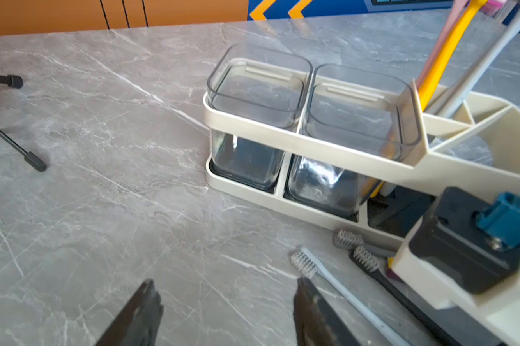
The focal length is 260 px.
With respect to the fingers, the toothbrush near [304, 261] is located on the right.
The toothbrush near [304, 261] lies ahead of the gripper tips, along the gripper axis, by 9.8 cm.
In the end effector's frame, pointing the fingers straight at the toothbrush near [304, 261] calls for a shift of 6.7 cm right and 10.0 cm down.
